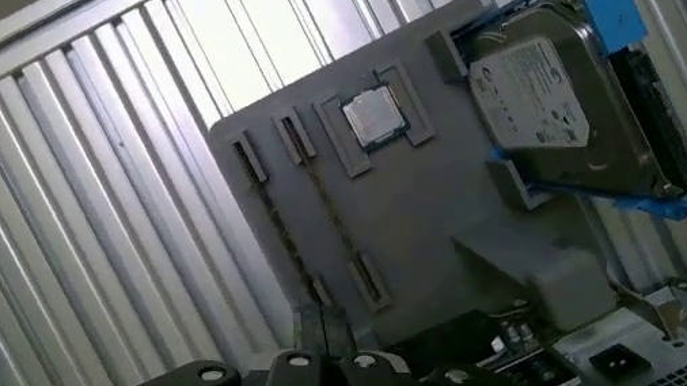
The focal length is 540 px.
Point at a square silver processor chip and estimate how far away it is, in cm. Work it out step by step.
Pixel: (372, 114)
Opposite edges: (362, 92), (385, 138)
Span in the image = √((385 - 362)² + (138 - 92)²) = 51 px
Real span ≈ 3.4 cm
Depth = focal length × real span / span in the image = 540 × 3.4 / 51 = 36.0 cm
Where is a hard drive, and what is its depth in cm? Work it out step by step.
Pixel: (581, 118)
Opposite edges: (526, 6), (616, 194)
Span in the image = √((616 - 526)² + (194 - 6)²) = 208 px
Real span ≈ 9.9 cm
Depth = focal length × real span / span in the image = 540 × 9.9 / 208 = 25.7 cm
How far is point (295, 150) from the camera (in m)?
0.346
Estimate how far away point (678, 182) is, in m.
0.221
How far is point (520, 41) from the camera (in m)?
0.268
